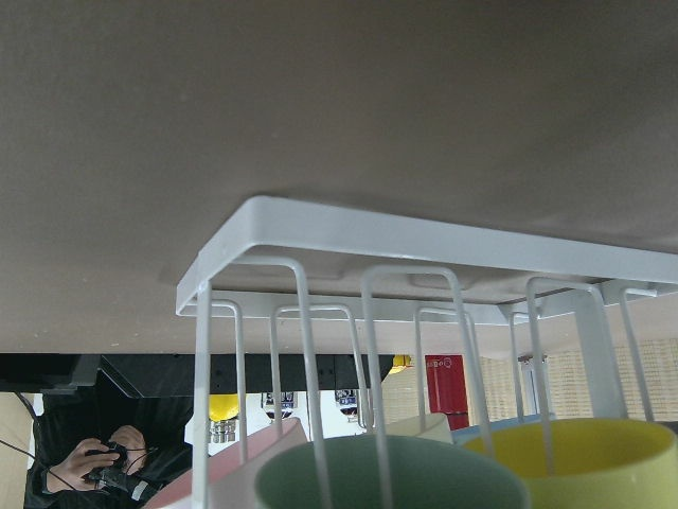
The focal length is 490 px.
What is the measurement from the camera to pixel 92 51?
8.1 cm

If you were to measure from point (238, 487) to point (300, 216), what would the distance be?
11.5 centimetres

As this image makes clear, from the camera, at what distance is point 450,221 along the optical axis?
0.170m

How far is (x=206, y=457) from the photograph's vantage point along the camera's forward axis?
0.168 metres

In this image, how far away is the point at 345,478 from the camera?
0.175 metres

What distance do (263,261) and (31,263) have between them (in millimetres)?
102

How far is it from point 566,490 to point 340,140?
0.120 meters

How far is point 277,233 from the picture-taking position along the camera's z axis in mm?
138

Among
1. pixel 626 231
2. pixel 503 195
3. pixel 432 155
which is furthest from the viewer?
pixel 626 231

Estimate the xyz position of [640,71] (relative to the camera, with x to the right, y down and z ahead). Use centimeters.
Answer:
(5.7, -3.5, 9.3)

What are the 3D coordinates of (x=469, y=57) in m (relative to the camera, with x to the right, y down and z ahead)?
(0.023, -0.035, 0.087)

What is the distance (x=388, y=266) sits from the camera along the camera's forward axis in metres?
0.182

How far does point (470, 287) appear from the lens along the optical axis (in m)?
0.286

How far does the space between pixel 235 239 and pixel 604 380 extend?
222 mm

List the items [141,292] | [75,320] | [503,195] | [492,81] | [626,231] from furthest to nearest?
[75,320], [141,292], [626,231], [503,195], [492,81]

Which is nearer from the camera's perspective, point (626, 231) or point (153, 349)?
point (626, 231)

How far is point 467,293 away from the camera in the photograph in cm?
30.3

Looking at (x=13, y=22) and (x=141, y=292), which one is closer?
(x=13, y=22)

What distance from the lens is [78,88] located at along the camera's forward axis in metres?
0.090

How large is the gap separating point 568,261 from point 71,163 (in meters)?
0.174

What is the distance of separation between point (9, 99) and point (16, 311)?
24.0 cm

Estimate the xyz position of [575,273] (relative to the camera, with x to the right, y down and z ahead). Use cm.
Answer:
(9.3, 0.6, 19.4)

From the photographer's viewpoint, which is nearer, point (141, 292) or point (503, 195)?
point (503, 195)
